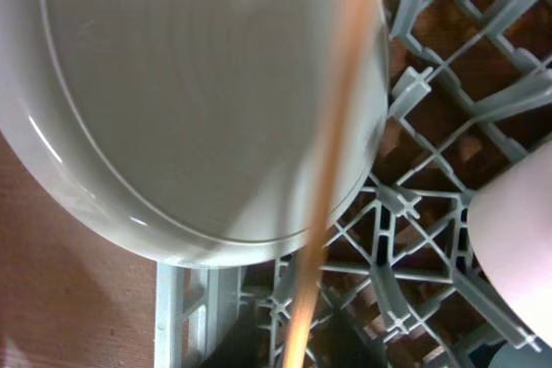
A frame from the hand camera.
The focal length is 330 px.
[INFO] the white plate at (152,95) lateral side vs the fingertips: Left
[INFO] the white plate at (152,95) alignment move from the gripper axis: 44 mm left; 52 mm up
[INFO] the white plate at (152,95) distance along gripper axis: 37 mm
